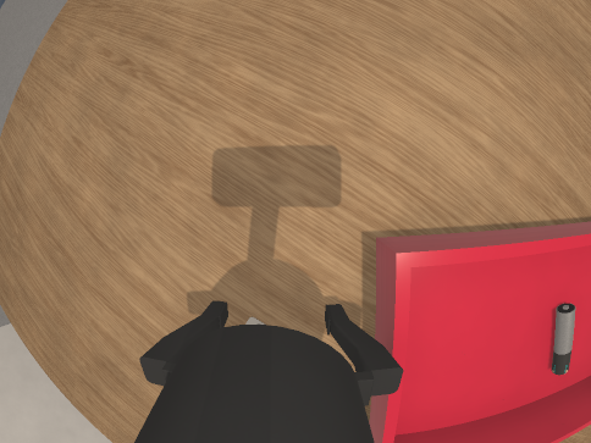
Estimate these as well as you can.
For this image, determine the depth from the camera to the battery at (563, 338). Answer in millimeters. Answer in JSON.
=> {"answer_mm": 136}
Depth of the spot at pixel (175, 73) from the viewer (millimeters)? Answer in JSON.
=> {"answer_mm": 188}
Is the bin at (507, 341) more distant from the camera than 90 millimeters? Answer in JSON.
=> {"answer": true}
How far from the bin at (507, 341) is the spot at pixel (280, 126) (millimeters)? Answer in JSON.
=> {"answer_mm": 236}
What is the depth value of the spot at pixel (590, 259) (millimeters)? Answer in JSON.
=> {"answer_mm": 143}
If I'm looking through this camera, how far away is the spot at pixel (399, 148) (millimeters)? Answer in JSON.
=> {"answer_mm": 168}
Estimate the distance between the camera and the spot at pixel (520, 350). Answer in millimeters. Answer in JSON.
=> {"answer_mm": 157}
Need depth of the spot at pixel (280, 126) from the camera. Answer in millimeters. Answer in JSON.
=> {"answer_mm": 178}
